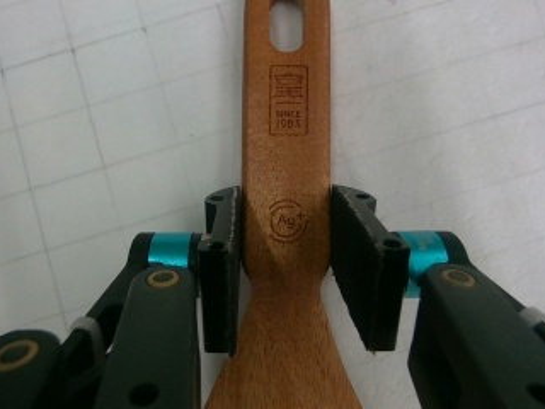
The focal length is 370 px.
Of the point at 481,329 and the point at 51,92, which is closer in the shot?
the point at 481,329

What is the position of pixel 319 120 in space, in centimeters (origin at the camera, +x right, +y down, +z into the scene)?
(1.1, -2.0, 9.0)

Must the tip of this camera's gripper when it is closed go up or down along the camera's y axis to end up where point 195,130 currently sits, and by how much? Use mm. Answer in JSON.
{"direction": "up", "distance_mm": 29}

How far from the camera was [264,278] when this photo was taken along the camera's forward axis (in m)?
0.09

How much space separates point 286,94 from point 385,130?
0.04 meters

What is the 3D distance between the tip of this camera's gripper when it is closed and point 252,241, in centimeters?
2.5

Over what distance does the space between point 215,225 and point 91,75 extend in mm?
73

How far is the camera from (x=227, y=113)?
0.365 ft

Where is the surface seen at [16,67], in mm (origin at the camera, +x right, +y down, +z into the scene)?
(-81, -43, 110)

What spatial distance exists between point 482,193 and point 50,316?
0.13 metres

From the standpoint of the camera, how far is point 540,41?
0.12m

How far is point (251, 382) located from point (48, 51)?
0.371ft

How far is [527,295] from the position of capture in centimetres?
11.1

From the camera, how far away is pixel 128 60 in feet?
0.37

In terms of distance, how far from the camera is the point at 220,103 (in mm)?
111

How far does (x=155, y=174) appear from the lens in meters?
0.11

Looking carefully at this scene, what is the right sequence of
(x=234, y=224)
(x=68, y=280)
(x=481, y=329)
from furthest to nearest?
(x=68, y=280) → (x=234, y=224) → (x=481, y=329)

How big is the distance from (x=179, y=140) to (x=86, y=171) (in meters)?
0.03

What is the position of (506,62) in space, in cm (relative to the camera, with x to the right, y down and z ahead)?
(7.0, -4.3, 11.6)

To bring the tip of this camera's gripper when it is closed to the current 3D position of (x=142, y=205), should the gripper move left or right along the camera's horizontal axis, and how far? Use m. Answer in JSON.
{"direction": "left", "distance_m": 0.041}

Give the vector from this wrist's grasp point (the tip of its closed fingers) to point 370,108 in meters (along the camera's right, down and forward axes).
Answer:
(0.028, -0.035, 0.000)

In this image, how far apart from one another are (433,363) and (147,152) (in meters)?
0.09

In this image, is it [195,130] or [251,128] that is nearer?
[251,128]

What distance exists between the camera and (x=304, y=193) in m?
0.09

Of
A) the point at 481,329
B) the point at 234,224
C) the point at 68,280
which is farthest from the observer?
the point at 68,280

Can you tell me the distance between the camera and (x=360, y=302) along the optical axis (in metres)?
0.08
